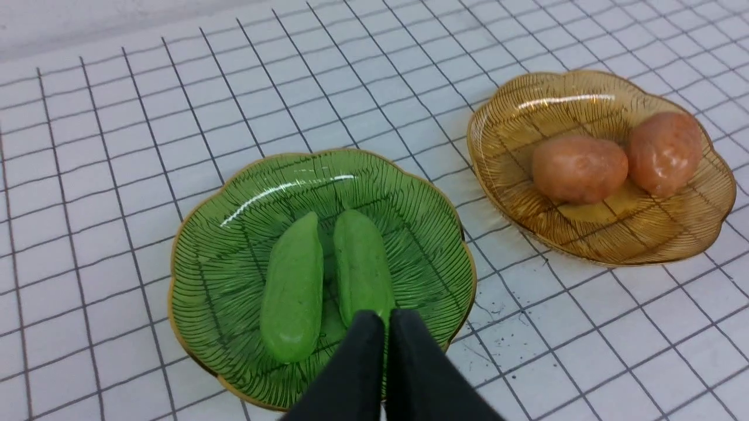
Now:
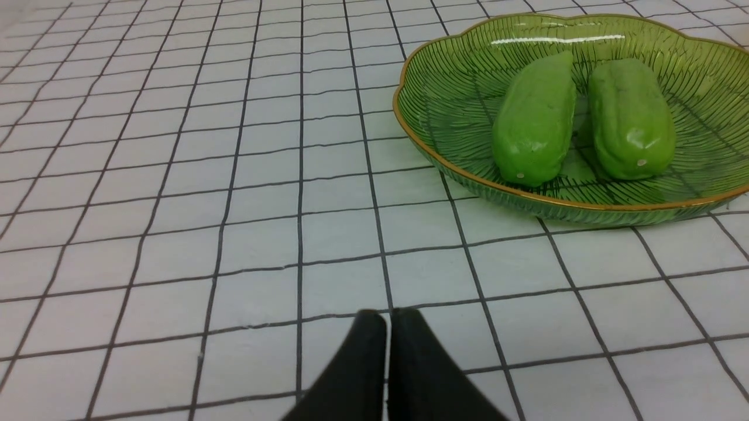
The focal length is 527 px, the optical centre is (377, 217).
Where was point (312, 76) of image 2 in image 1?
[83, 237]
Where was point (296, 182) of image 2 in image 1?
[94, 395]
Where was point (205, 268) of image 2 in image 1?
out of view
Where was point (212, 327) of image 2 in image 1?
out of view
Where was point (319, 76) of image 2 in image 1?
[90, 236]
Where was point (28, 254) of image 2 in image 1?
out of view
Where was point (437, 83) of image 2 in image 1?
[208, 245]
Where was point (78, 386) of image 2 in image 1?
out of view
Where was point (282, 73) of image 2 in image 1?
[49, 240]
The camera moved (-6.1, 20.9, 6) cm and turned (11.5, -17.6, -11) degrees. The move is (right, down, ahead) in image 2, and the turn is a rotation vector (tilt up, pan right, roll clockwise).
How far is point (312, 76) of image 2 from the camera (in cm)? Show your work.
Same point in image 1: (83, 237)
Lens distortion: small
With the camera's turn undone = (83, 237) rotated by (-11.5, 17.6, 11) degrees = (257, 300)
Disparity in y = 300 - 76 = 224 px
Pixels from centre = 300 - 217 = 83 px
Depth = (focal length · move down - pixels from centre · move ahead) / disparity = (527 · 20.9 - 83 · 6) / 224 = (11014.3 - 498) / 224 = 10516.3 / 224 = 46.9 cm
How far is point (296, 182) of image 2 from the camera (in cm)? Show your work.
Same point in image 1: (94, 395)
Lens distortion: small
With the camera's turn undone = (94, 395) rotated by (-11.5, 17.6, 11) degrees = (228, 451)
Disparity in y = 451 - 182 = 269 px
Pixels from centre = 451 - 217 = 234 px
Depth = (focal length · move down - pixels from centre · move ahead) / disparity = (527 · 20.9 - 234 · 6) / 269 = (11014.3 - 1404) / 269 = 9610.3 / 269 = 35.7 cm
